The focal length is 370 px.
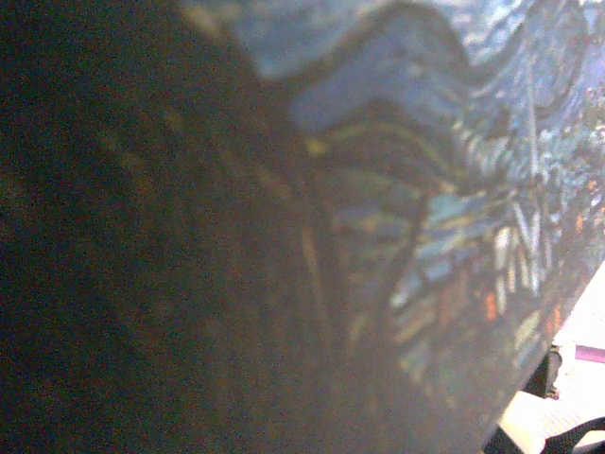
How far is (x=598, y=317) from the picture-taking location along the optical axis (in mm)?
623

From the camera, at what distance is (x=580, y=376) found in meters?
0.617
